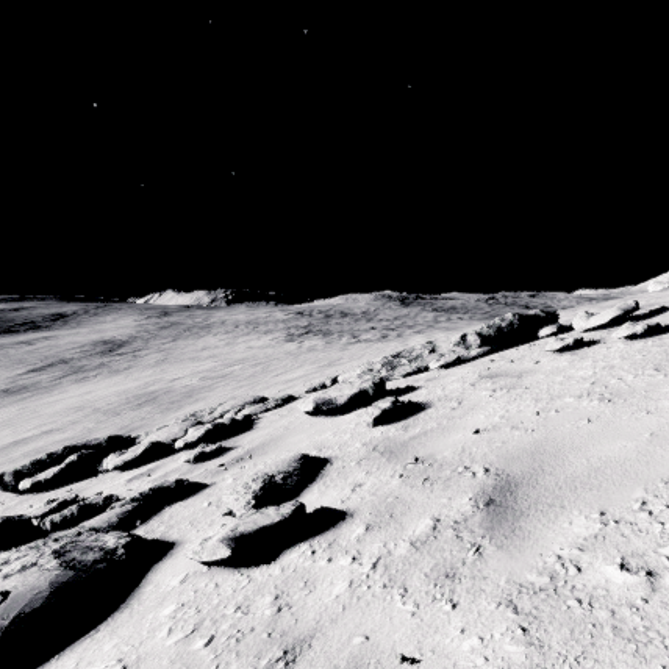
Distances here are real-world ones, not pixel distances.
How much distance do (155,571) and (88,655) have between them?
0.83 meters

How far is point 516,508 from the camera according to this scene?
8.27 feet

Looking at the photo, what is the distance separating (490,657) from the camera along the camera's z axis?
163 cm

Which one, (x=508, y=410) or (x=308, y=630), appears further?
(x=508, y=410)

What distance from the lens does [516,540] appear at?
2240 millimetres

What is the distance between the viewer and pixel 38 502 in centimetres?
792

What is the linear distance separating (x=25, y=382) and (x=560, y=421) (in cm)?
3995

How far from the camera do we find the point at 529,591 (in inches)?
73.4

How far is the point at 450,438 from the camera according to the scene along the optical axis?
4.09m

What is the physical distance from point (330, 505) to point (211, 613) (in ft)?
3.58

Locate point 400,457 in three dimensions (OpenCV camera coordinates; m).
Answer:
(0.56, 1.00, 4.08)

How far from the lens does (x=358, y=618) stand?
214 centimetres

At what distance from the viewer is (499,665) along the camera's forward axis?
5.21ft

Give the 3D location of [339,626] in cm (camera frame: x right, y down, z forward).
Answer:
(4, 121, 214)

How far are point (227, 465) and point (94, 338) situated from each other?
6184cm

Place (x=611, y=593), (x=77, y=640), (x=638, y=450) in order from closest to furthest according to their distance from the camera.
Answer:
1. (x=611, y=593)
2. (x=638, y=450)
3. (x=77, y=640)

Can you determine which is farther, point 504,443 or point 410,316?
point 410,316

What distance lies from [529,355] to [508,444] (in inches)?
141

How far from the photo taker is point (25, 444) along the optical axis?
1687cm

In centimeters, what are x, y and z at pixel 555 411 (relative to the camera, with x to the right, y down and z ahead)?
(175, 61, 377)

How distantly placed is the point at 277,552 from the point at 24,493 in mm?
7778

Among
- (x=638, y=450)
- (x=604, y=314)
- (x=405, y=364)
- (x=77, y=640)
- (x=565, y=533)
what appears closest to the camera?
(x=565, y=533)

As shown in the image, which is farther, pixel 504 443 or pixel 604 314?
pixel 604 314
